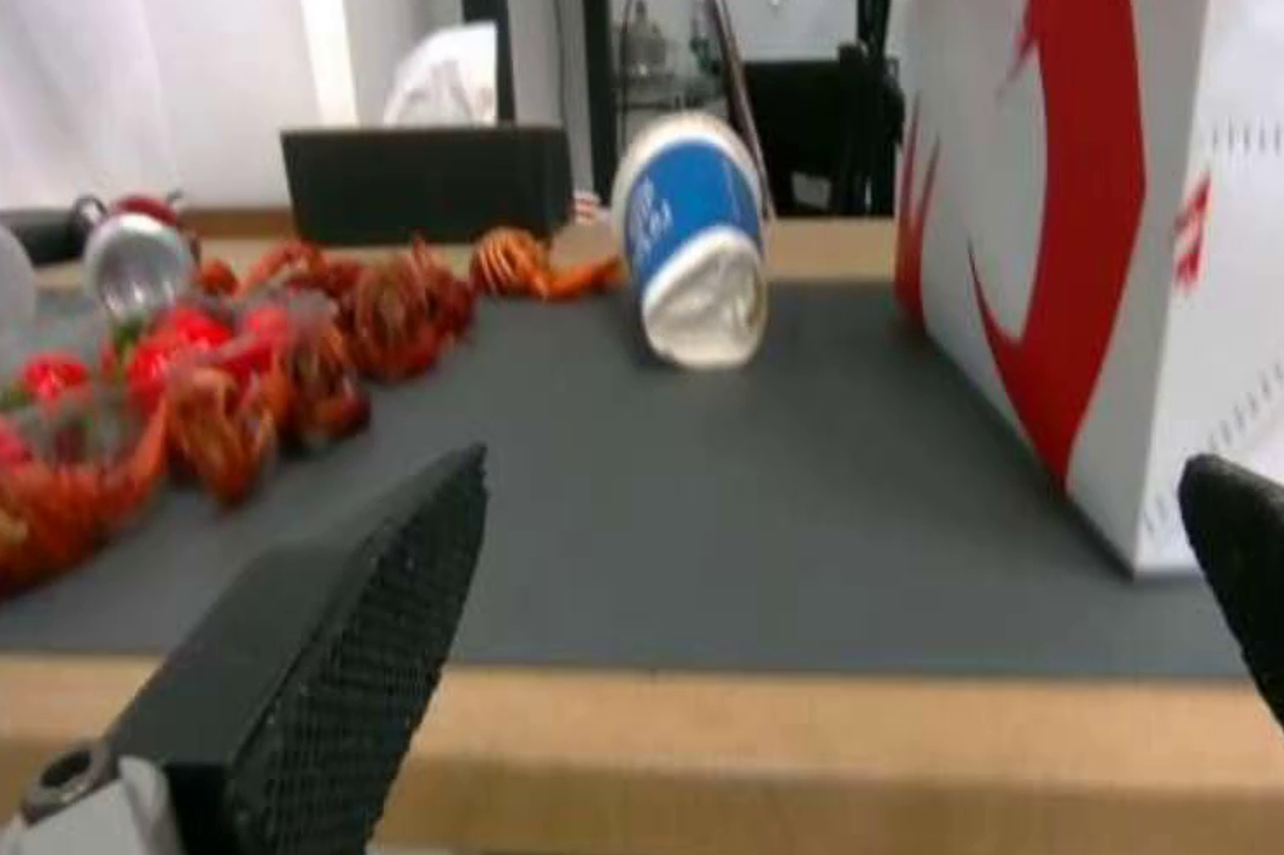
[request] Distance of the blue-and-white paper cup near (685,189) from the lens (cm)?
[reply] Around 45.3 centimeters.
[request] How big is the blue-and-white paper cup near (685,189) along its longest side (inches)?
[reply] Around 5.2 inches.
